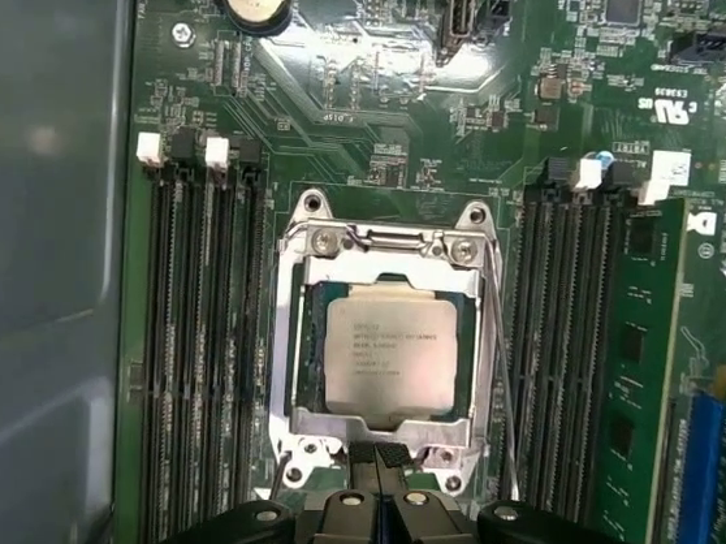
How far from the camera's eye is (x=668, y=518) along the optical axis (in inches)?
7.58

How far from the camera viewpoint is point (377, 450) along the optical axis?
0.15 meters

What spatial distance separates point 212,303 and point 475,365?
92 millimetres

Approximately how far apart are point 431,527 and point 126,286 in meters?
0.12

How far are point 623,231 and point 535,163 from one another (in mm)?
37

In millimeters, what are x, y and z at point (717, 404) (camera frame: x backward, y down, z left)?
(-179, 45, -121)

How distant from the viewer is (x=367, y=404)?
0.17 metres

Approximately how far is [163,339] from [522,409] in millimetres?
127

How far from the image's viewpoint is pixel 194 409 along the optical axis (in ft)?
0.58

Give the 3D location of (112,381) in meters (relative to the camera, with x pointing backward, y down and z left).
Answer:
(-0.174, 0.038, 0.086)

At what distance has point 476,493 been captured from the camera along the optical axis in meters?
0.19

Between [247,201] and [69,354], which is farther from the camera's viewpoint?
[247,201]

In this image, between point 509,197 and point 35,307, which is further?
point 509,197

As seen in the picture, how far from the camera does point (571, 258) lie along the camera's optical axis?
179 millimetres

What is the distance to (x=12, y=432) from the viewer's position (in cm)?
12.3

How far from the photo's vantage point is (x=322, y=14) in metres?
0.17
